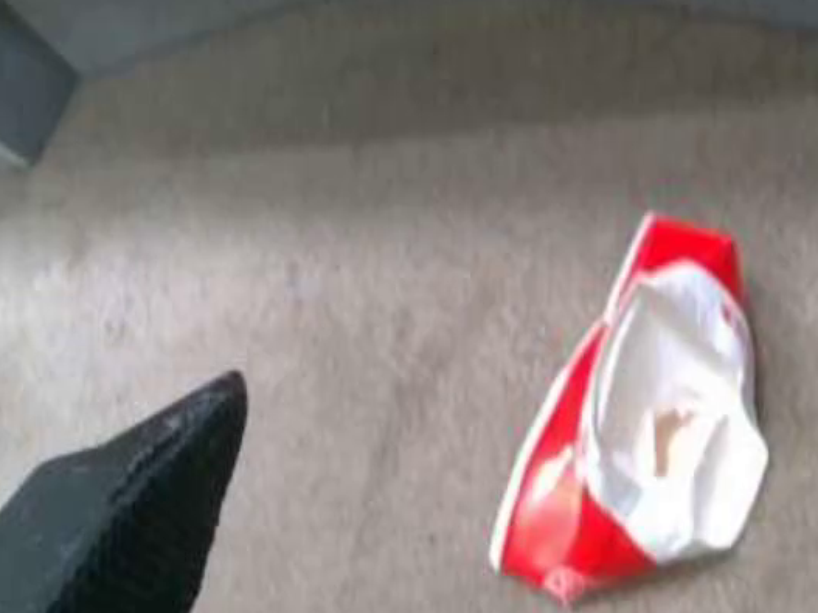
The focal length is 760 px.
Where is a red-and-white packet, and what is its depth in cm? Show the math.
Pixel: (640, 469)
Edge pixels: (558, 375), (762, 477)
Size in pixels = √((762 - 558)² + (477 - 375)²) = 228 px
Real size ≈ 10.7 cm
Depth = focal length · real size / size in pixels = 760 · 10.7 / 228 = 35.7 cm
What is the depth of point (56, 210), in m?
0.724
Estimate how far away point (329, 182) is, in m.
0.567
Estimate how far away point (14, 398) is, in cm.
63.6
